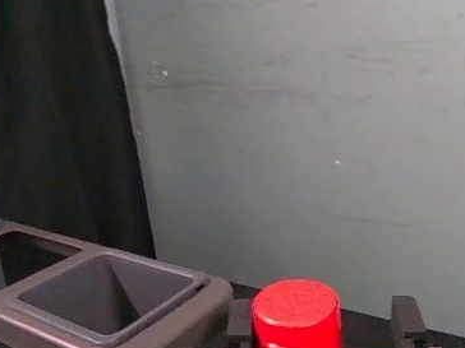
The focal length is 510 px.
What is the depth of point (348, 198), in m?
0.777
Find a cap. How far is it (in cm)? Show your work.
Position in the image: (297, 333)
Opposite edges: (254, 337), (341, 332)
Size in pixels = √((341 - 254)² + (337 - 332)²) = 87 px
Physical size ≈ 2.9 cm
Depth = focal length · physical size / size in pixels = 510 · 2.9 / 87 = 17.0 cm
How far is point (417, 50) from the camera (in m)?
0.670
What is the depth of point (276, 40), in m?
0.768
